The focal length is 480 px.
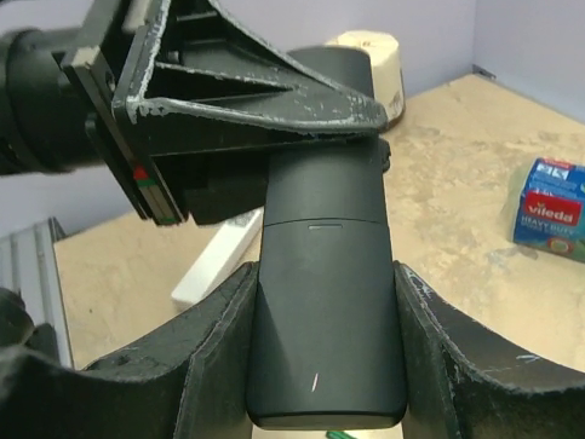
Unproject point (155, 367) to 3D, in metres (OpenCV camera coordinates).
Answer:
(-0.020, 0.022, 0.071)

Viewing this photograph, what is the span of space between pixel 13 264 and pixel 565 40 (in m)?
0.797

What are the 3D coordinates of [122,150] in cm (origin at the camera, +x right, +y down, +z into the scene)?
(-5.8, -2.4, 16.9)

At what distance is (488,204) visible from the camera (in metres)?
0.547

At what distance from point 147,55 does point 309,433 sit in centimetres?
32.4

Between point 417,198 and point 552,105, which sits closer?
point 417,198

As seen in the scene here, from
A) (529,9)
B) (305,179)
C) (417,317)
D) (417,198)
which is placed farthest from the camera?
(529,9)

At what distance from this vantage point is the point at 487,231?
0.515 meters

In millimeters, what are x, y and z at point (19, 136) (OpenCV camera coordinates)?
(-102, -31, 186)

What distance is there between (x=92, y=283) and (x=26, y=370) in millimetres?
564

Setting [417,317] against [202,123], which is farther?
[202,123]

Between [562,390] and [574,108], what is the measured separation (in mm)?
757

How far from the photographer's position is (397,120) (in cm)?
70.7

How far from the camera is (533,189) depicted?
44.4 cm

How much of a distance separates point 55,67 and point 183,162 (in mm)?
58

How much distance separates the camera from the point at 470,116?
69.7 cm

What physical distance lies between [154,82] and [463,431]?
0.450 feet

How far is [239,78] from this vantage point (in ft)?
0.543

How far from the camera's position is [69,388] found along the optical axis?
45mm

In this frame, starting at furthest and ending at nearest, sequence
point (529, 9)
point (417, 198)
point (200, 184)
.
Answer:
point (529, 9), point (417, 198), point (200, 184)

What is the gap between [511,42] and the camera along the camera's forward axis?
2.429 feet

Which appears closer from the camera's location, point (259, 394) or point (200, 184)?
point (259, 394)

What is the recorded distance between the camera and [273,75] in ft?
0.574
